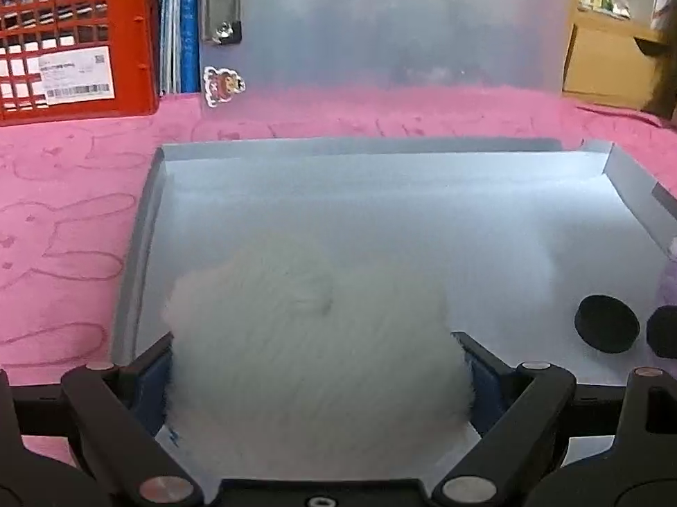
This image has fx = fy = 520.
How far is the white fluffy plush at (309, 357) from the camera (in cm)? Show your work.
Actual span ≈ 7.2 cm
Edge pixels: (173, 357), (463, 357)
Span in pixels = 463 − 173 = 290 px
Distance from the camera = focal length × actual span / span in pixels = 520 × 7.2 / 290 = 12.9 cm
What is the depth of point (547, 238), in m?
0.272
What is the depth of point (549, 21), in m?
0.410
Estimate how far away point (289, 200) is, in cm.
28.2
